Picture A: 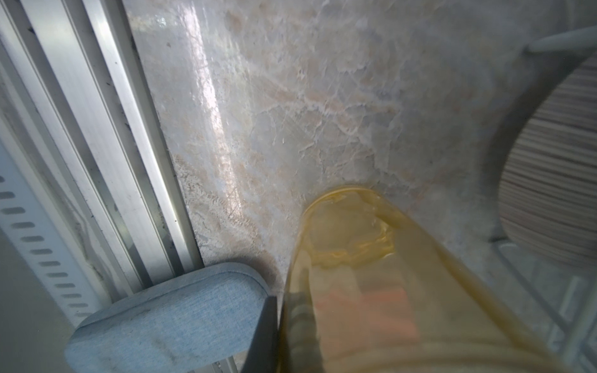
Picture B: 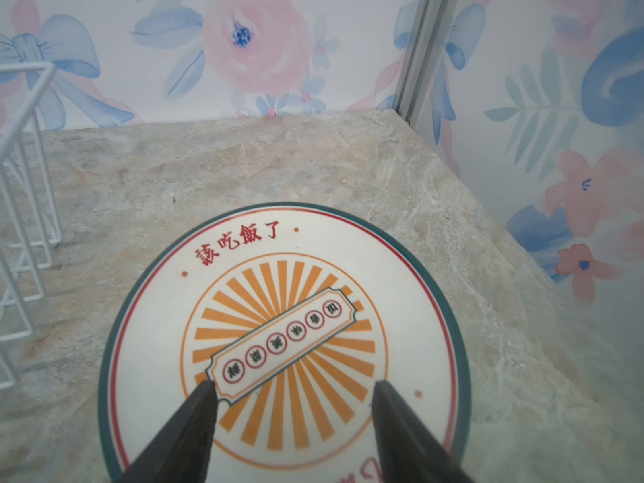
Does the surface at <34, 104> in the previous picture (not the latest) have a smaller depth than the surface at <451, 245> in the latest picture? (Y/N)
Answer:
Y
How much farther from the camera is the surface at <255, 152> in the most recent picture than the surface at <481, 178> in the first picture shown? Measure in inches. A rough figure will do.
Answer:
7
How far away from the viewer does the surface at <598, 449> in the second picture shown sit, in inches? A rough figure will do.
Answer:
6
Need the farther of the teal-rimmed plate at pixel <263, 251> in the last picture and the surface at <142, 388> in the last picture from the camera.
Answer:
teal-rimmed plate at pixel <263, 251> in the last picture
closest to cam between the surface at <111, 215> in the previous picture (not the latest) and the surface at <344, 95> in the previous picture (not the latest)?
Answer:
surface at <344, 95> in the previous picture (not the latest)
